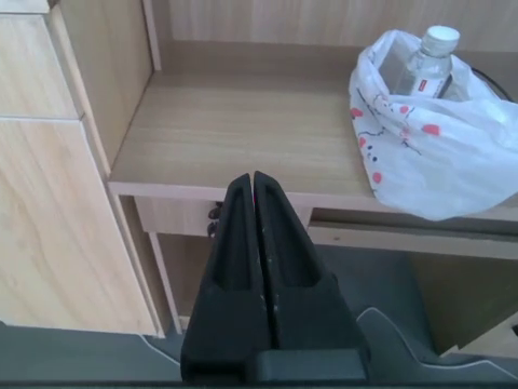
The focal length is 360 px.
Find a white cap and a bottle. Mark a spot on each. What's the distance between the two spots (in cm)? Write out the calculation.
White cap: at (440, 38), depth ≈ 41.1 cm
Bottle: at (424, 80), depth ≈ 45.1 cm
Difference in the image plane ≈ 3.5 cm
Depth difference = 45.1 − 41.1 = 4.0 cm
Straight-line distance = √(difference in the image plane² + depth difference²) = √(3.5² + 4.0²) = 5.3 cm
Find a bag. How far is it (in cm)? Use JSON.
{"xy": [450, 146], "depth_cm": 42.2}
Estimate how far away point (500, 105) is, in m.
0.399
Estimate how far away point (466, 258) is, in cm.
83.0
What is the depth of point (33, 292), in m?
0.759
